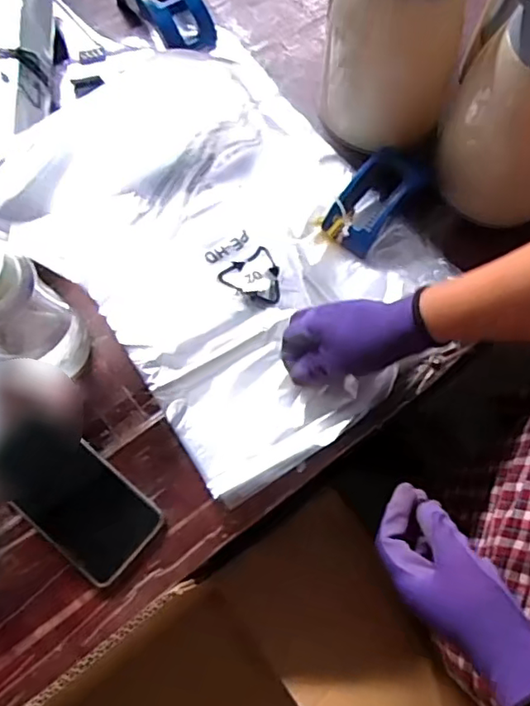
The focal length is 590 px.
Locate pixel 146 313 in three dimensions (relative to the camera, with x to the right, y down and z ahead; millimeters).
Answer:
(-117, -40, 608)

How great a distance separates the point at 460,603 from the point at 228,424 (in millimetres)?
256

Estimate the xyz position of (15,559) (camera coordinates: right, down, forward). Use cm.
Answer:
(-21.2, 17.7, 53.4)

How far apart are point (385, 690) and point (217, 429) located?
0.356 metres

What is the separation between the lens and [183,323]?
601 mm

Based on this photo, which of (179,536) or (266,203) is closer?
(179,536)

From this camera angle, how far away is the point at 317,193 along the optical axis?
64.1 centimetres

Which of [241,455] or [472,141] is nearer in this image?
[241,455]

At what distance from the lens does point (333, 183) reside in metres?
0.645

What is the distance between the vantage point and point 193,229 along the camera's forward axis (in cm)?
63.1

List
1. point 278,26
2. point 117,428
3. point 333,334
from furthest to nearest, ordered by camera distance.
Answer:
point 278,26 → point 117,428 → point 333,334

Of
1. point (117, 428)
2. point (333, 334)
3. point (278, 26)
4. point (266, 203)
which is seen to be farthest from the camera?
point (278, 26)

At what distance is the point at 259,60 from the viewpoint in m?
0.727

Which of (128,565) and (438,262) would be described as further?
(438,262)

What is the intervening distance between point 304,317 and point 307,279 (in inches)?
3.11

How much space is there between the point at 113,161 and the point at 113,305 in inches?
7.19

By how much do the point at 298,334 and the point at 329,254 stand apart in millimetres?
137

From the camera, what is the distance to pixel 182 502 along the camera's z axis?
1.770 ft

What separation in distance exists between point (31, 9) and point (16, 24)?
0.025m

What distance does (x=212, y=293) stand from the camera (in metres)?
0.607

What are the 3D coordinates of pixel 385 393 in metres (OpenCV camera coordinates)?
(0.113, 0.037, 0.542)

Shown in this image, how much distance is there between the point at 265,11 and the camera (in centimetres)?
75.6

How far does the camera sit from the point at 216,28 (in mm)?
744
